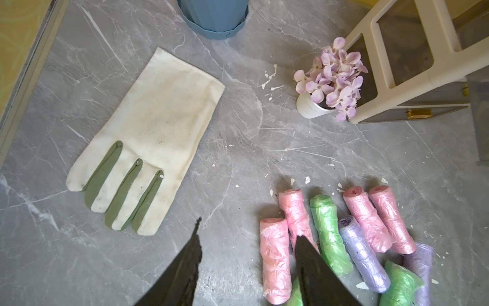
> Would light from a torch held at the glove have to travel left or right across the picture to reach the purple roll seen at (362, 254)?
right
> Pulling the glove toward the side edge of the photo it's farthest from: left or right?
right
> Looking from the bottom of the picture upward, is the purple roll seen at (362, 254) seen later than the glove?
no
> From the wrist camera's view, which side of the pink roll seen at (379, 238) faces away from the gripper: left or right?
right
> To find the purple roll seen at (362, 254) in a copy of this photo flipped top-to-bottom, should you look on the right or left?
right
